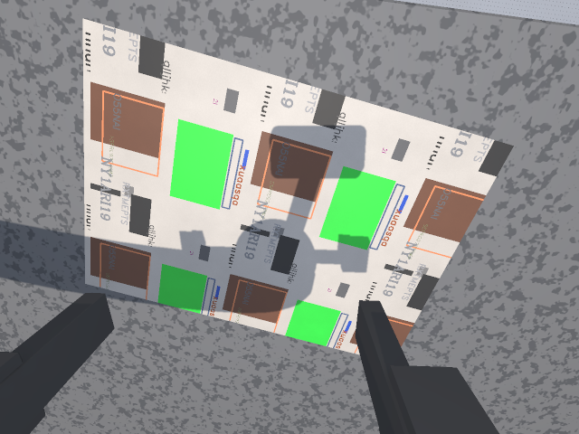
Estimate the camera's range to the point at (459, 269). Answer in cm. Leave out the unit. 21.5
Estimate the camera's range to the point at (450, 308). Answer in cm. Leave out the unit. 22.9
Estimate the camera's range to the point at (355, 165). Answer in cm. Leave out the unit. 19.1
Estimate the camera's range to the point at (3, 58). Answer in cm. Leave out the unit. 18.1
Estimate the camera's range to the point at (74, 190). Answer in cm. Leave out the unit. 21.2
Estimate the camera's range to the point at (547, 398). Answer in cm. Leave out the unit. 25.7
